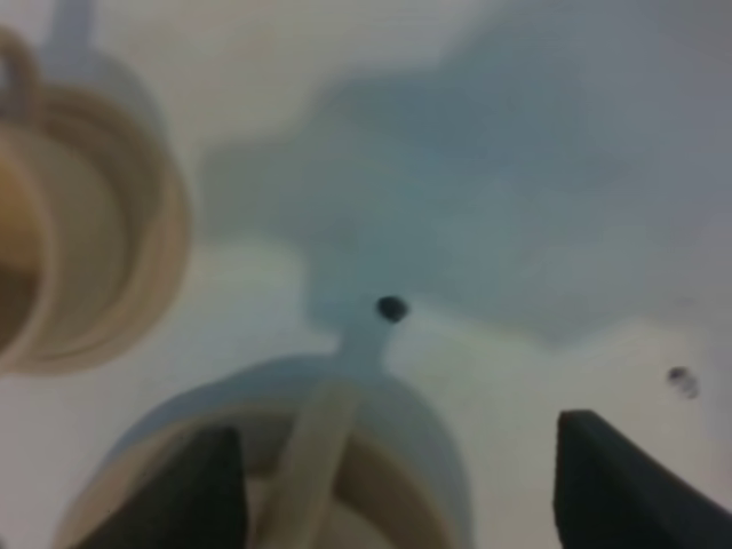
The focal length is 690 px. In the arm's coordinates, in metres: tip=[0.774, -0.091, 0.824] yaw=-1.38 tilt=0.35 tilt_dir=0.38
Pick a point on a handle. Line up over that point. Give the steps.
Handle: at (315, 451)
Going straight down, the gripper lands at: (386, 378)
Offset right in the image ≈ -0.017 m
Offset up in the image ≈ -0.015 m
Image right, in the arm's axes = (cos(yaw), sin(yaw)) = (cos(-1.38), sin(-1.38)) = (0.190, -0.982)
Image up, in the arm's axes = (-sin(yaw), cos(yaw)) = (0.982, 0.190)
Move = offset right * image right + offset up * image up = -0.017 * (0.190, -0.982) + (-0.015) * (0.982, 0.190) = (-0.018, 0.014) m
Target = tip + move = (0.774, -0.091) + (-0.018, 0.014) = (0.756, -0.077) m
Distance to move = sqrt((-0.018)^2 + 0.014^2) = 0.023 m
Already lined up (within 0.02 m)? 0.023 >= 0.02, so no
